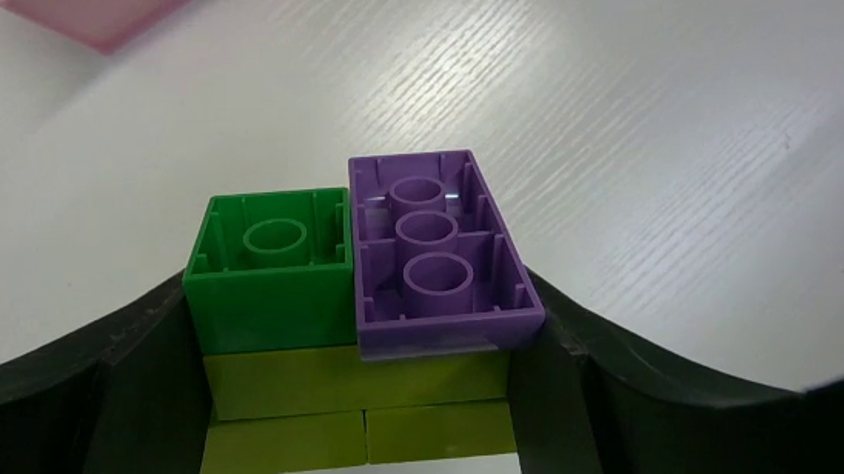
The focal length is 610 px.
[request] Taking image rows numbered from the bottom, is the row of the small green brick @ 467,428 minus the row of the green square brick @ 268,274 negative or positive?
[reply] negative
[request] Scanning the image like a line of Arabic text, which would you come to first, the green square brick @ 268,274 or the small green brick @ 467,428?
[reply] the small green brick
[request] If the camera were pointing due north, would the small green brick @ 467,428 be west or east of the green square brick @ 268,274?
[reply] east
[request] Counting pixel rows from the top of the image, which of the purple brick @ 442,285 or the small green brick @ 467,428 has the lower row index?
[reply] the purple brick
